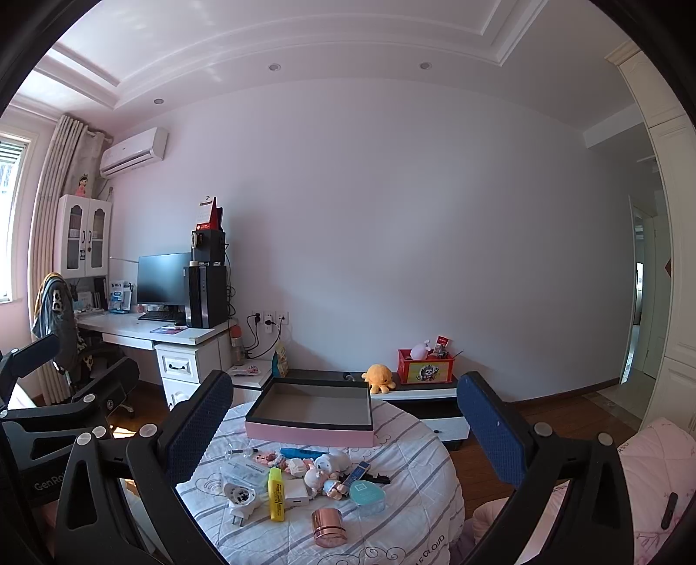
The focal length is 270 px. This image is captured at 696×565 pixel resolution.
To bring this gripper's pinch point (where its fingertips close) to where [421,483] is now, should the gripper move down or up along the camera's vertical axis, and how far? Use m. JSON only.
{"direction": "down", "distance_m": 0.295}

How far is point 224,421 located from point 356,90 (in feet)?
7.097

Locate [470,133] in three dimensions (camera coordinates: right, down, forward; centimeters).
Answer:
(96.6, -124.3, 157.5)

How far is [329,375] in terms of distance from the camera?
1654 mm

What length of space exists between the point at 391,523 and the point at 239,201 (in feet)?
6.169

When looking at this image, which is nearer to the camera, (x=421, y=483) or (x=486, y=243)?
(x=421, y=483)

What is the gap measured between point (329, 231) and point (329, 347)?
0.747 metres

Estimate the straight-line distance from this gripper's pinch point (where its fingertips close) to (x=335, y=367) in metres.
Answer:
1.661

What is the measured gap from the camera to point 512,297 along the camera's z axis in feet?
5.437

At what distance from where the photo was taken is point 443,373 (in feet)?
4.932

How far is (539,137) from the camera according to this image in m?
1.534

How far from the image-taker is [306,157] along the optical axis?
1.640 m

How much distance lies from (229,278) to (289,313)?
0.488 meters

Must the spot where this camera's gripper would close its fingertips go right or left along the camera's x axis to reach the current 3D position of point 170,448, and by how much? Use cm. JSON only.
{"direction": "left", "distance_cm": 5.5}

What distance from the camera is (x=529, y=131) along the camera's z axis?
5.041ft

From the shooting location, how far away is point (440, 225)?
1643mm

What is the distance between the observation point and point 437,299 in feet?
5.506

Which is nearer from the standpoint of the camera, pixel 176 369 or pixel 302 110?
pixel 176 369

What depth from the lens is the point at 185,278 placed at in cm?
137.4

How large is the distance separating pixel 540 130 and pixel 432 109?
3.489 feet

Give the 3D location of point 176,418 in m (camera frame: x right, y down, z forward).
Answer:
(-0.058, 0.042, 0.074)

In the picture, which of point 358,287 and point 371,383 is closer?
point 371,383

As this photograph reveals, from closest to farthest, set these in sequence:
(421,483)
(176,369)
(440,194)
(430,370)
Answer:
(421,483), (176,369), (430,370), (440,194)

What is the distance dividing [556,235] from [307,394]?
2.160m

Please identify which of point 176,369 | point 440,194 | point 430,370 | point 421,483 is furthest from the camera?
point 440,194

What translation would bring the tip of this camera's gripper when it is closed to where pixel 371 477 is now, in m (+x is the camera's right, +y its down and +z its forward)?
(0.051, 0.286, 0.272)

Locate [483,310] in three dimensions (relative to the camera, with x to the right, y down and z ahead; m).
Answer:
(0.970, 0.088, 1.673)
